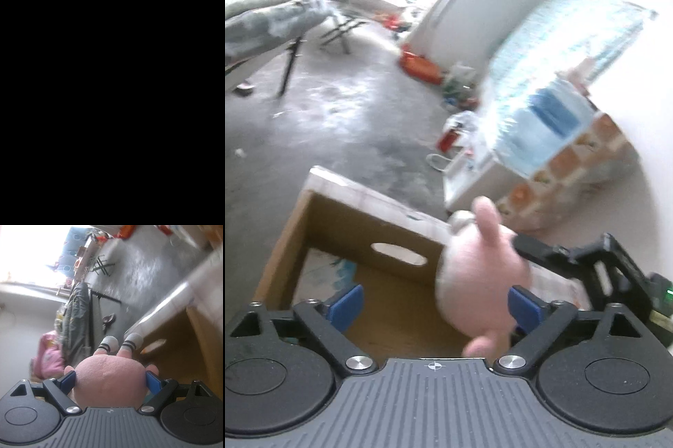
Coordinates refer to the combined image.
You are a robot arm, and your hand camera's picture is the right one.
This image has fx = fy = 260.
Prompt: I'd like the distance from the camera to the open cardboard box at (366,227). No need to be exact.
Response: Estimated at 0.30 m.

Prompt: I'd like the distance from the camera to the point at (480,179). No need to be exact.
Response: Estimated at 0.99 m.

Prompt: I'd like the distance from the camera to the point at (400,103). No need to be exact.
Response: Estimated at 1.46 m.

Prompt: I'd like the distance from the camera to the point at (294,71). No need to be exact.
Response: Estimated at 1.07 m.

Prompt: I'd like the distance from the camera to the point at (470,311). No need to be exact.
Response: Estimated at 0.20 m.

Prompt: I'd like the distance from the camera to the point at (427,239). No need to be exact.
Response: Estimated at 0.31 m.

